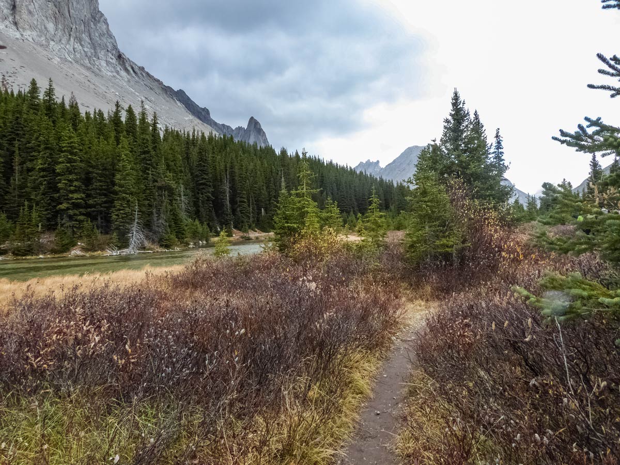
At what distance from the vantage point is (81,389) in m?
2.64

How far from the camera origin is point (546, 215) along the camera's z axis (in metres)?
2.75

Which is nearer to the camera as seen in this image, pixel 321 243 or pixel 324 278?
pixel 324 278

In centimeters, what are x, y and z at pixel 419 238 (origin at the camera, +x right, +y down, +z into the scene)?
(357, 19, 973)

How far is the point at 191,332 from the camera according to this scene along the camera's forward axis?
399 cm

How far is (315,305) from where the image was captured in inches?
219

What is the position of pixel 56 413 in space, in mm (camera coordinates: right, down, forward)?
(-2067, 1470, 2434)

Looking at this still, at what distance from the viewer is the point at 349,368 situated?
14.0 feet

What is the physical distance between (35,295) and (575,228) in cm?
1251

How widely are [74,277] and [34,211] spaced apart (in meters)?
26.4

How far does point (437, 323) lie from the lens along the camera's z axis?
16.4ft

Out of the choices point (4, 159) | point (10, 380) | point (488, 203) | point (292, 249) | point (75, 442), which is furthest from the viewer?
point (4, 159)

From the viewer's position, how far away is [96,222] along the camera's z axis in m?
36.4

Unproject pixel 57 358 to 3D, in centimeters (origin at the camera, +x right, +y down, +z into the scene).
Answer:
(-265, 132, 313)

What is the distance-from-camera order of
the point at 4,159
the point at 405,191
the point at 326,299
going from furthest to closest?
the point at 4,159, the point at 405,191, the point at 326,299

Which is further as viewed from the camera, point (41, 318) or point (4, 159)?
point (4, 159)

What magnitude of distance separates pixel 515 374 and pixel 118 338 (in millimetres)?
4621

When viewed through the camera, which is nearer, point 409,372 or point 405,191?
point 409,372

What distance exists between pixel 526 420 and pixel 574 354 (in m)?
0.95

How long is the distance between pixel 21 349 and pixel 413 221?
9.54m

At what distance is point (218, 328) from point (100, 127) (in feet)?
202

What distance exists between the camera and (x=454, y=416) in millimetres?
2445

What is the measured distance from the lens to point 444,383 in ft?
10.6
